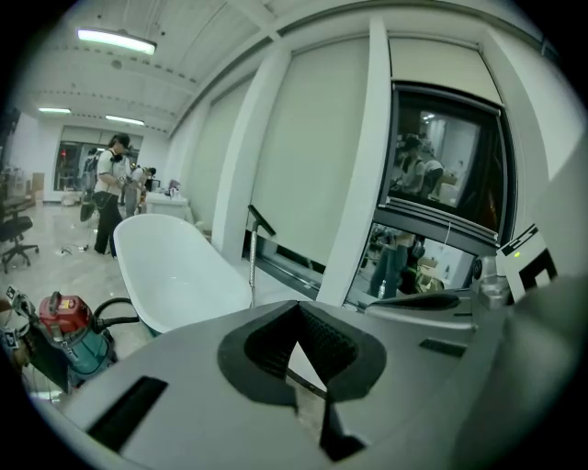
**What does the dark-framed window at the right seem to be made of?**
Its pane seems to be made of glass.

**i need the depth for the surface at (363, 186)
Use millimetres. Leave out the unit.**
423

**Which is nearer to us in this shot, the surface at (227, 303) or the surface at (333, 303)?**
surface at (333, 303)

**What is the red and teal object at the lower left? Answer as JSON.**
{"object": "vacuum cleaner"}

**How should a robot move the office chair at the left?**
Push it slowly and steadily, since it can roll and swivel on its base.

